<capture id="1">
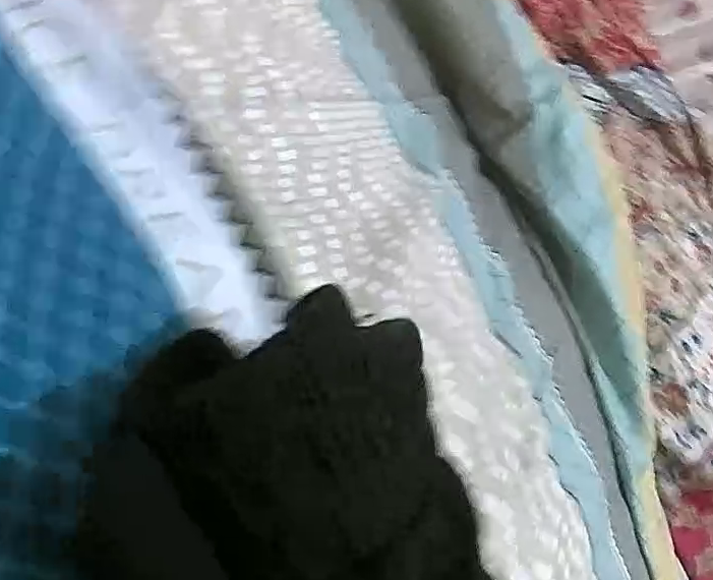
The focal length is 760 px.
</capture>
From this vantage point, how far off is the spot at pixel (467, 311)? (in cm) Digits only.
48.4
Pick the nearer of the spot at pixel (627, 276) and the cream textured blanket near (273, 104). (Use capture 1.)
cream textured blanket near (273, 104)
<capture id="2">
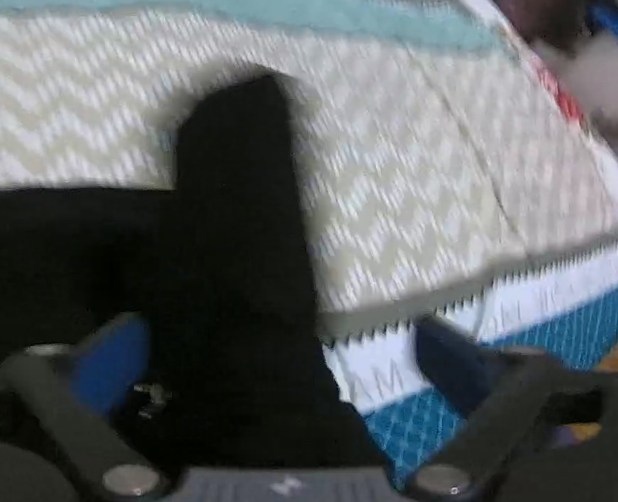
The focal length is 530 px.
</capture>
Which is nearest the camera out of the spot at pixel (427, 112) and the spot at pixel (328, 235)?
spot at pixel (328, 235)
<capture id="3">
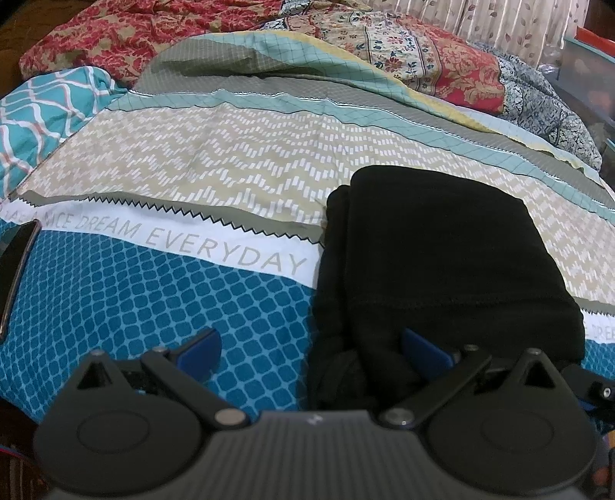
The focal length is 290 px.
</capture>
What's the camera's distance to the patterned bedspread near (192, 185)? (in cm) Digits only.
27.5
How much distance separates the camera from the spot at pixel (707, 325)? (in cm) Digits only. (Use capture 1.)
79.6
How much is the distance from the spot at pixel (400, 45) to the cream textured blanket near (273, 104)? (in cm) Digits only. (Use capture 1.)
33.4
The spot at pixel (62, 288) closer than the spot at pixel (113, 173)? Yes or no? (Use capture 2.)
yes
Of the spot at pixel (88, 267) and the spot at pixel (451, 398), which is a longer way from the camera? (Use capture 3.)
spot at pixel (88, 267)
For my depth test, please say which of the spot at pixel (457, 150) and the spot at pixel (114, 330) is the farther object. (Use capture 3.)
spot at pixel (457, 150)
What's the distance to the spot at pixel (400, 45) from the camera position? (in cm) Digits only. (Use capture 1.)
66.6
